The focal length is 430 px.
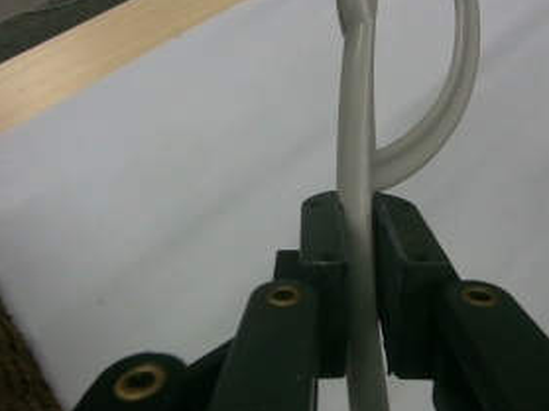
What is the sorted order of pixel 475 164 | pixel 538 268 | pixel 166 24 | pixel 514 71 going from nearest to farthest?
pixel 538 268
pixel 475 164
pixel 514 71
pixel 166 24

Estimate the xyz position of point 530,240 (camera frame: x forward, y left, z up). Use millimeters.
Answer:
(259, -165, -23)

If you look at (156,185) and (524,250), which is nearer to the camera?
(524,250)

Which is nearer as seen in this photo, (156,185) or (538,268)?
(538,268)

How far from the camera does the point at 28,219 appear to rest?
0.977ft

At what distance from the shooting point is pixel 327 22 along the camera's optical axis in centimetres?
36.4

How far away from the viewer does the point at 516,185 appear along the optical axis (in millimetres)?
278

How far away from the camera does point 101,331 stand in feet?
0.85

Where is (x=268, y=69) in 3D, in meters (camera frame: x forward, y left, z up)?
(0.343, 0.004, 0.109)

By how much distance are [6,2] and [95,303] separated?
159.4 cm

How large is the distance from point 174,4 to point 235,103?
0.531 ft

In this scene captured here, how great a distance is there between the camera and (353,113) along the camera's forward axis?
10.0cm

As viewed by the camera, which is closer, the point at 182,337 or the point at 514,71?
the point at 182,337

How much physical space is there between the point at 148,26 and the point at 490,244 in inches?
13.81

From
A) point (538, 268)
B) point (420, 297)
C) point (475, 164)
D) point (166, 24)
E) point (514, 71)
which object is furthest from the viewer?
point (166, 24)

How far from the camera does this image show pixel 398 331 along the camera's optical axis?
72 millimetres

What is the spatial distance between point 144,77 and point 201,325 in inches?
8.03

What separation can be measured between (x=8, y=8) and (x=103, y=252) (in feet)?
5.05

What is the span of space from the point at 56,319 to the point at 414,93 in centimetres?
28.6

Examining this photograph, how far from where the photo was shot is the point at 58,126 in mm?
332

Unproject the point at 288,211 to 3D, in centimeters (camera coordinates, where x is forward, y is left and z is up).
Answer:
(28.4, -1.0, -0.4)

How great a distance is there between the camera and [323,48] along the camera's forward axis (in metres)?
0.35

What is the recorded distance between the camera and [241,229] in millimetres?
281
